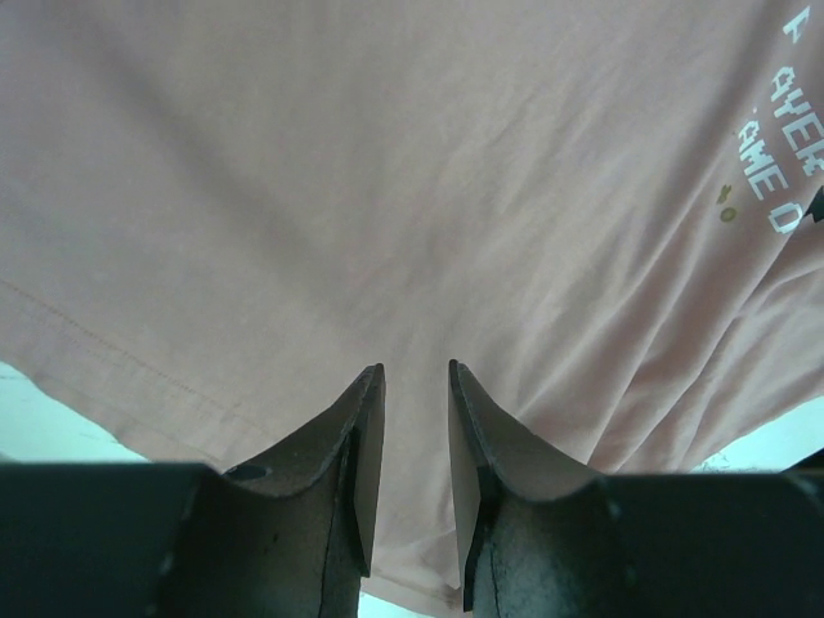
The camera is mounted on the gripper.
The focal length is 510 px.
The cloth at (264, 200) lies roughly 96 millimeters from the fingertips.
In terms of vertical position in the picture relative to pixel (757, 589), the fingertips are further up.
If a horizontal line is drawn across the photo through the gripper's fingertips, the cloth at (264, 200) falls above it.
